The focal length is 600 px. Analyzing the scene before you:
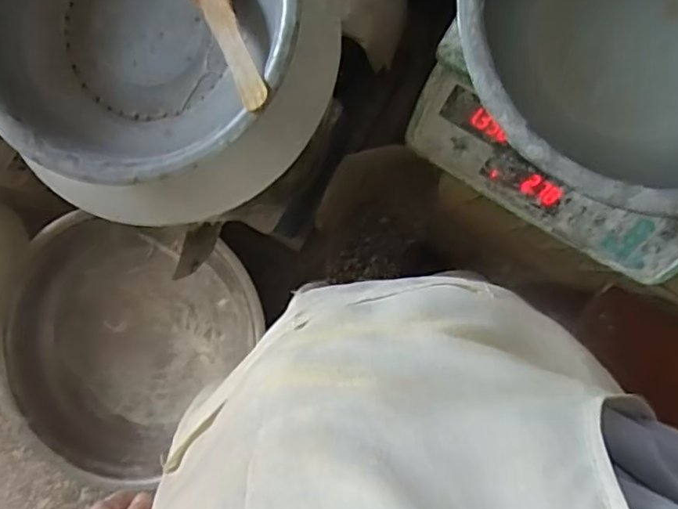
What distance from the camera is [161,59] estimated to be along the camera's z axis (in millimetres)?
571

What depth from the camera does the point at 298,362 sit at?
33.6 cm

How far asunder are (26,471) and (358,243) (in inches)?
36.02

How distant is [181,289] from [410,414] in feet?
3.71

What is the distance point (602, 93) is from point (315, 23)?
0.27 m

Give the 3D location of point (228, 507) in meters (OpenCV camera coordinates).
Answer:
(-0.042, 0.094, 0.226)

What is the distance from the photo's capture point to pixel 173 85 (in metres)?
0.57

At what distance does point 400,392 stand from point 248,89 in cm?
31.1

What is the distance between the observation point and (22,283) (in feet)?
3.92

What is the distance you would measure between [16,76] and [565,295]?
3.461ft

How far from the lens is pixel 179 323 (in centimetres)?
131.1

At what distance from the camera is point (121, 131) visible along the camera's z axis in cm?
56.2

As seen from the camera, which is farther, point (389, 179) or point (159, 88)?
point (389, 179)

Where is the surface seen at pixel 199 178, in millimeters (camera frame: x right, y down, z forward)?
(-144, -78, 602)

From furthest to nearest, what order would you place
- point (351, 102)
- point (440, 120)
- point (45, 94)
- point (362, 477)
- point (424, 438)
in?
point (351, 102) > point (440, 120) > point (45, 94) > point (424, 438) > point (362, 477)

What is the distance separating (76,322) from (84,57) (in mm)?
865

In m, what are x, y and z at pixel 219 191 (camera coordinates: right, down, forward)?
(-0.123, -0.065, 0.602)

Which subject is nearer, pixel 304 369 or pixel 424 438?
pixel 424 438

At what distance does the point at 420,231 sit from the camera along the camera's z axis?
130.5 centimetres

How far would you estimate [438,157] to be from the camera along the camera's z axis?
2.146 ft

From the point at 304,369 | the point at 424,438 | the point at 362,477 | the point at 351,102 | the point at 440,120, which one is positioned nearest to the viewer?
the point at 362,477

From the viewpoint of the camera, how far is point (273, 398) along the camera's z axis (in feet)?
0.98

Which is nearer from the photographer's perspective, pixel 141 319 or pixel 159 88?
pixel 159 88
